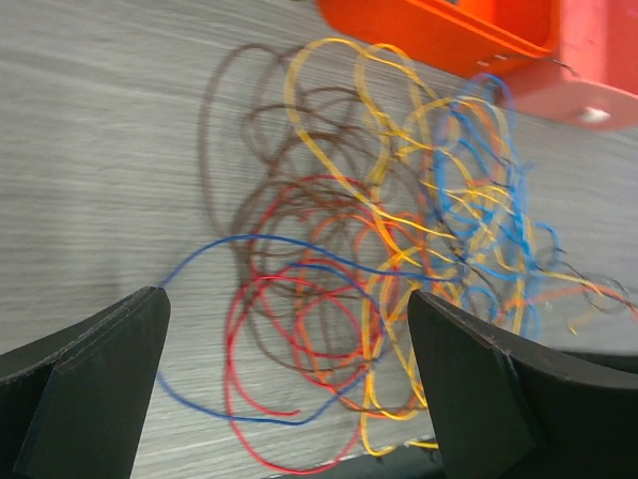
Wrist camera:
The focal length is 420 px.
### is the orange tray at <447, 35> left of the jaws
no

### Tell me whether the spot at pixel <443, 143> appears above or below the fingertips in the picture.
above

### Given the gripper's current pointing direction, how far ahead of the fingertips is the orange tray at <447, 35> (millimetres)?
217mm

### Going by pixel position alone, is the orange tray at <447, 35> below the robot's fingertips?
no

